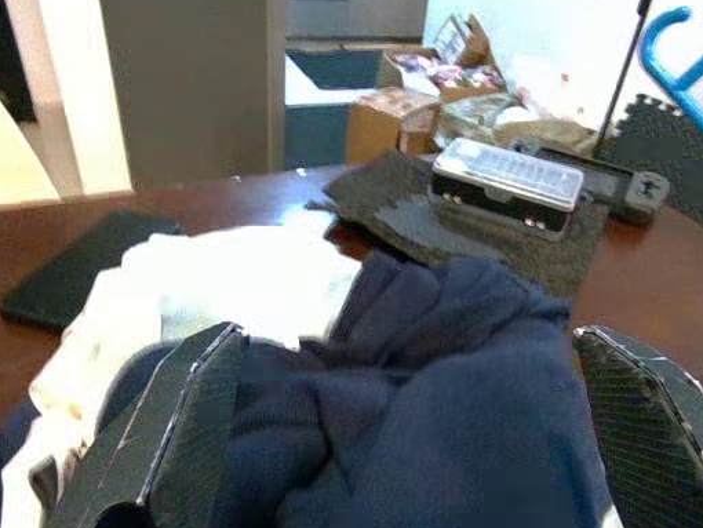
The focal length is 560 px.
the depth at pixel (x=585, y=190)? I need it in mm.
Around 644 mm

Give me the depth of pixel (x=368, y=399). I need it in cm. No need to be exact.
Around 17 cm

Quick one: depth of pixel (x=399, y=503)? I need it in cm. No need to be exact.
Around 13 cm

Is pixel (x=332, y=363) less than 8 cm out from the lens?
No

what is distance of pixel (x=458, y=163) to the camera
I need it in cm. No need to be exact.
Around 58 cm

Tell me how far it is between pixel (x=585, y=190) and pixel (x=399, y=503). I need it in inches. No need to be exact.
Around 24 in

